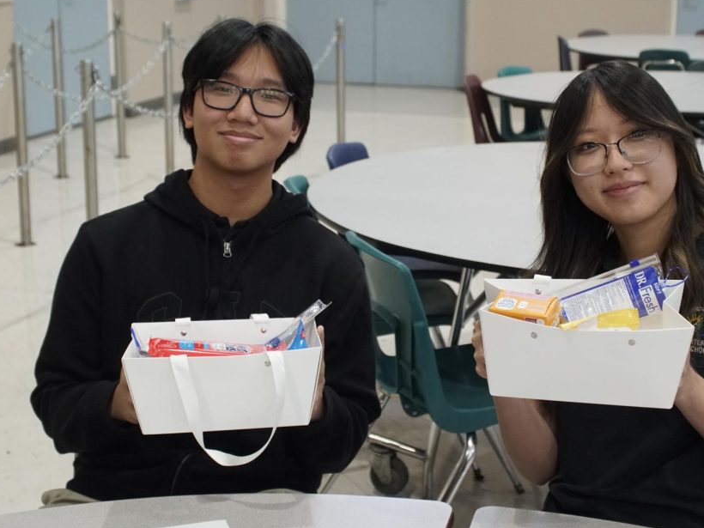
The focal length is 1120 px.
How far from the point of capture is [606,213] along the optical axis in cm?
158

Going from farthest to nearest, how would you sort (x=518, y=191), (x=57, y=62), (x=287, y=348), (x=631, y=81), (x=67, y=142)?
(x=67, y=142), (x=57, y=62), (x=518, y=191), (x=631, y=81), (x=287, y=348)

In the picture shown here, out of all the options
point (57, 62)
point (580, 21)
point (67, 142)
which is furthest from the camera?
point (580, 21)

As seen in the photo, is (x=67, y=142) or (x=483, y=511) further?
(x=67, y=142)

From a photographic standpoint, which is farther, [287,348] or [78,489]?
[78,489]

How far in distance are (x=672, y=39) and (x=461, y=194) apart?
5.28 m

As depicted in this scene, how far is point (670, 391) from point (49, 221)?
16.3 feet

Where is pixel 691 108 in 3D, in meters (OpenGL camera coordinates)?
(1.34, 0.61, -4.41)

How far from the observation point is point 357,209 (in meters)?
2.86

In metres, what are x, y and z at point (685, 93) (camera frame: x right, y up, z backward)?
(1.48, 0.76, -4.93)

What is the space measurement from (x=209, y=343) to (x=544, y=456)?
551 mm

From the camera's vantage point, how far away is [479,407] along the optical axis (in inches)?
96.5

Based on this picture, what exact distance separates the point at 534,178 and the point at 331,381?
5.60 feet

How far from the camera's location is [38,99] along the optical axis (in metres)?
7.93

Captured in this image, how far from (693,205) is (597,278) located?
1.13 feet

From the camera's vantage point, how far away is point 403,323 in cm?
244

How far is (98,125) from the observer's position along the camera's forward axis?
8781mm

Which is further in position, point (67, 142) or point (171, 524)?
point (67, 142)

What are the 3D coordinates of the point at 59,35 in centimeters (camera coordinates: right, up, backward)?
(-177, 138, -680)

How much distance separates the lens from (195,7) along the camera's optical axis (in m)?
10.0

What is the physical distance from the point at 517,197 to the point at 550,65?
7687mm

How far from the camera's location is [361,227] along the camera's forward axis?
2.66m

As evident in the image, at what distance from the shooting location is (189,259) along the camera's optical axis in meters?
1.74
